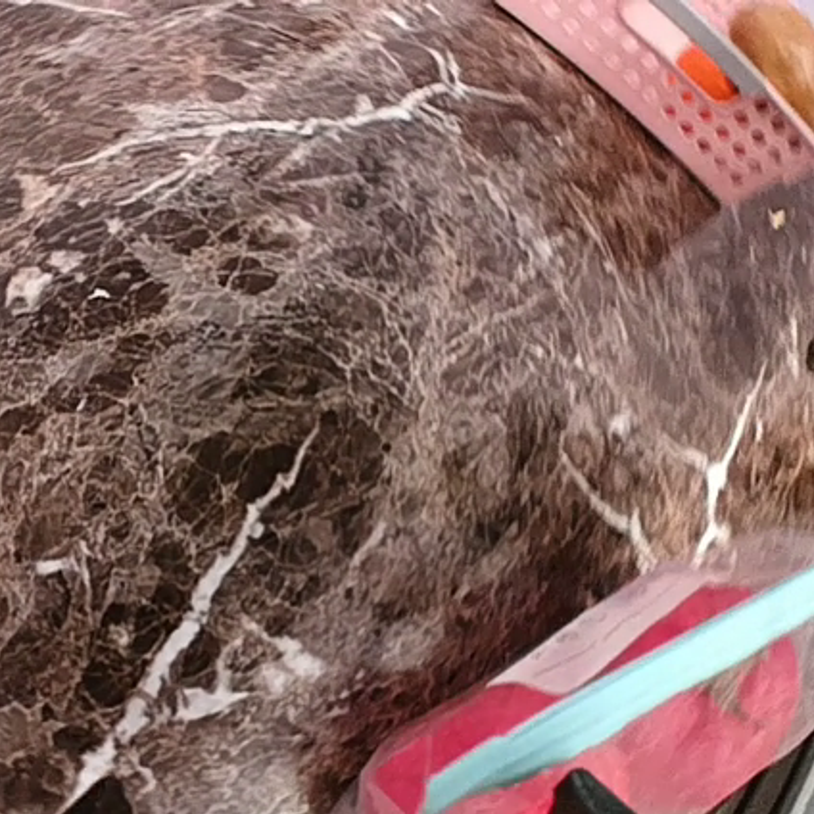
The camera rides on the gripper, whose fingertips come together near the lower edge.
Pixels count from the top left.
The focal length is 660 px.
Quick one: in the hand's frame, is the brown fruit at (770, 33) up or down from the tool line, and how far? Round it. You'd move 19 cm up.
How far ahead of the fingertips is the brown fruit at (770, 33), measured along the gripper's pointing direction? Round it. Approx. 24 cm.
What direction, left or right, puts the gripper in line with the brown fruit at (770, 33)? I'd say right.
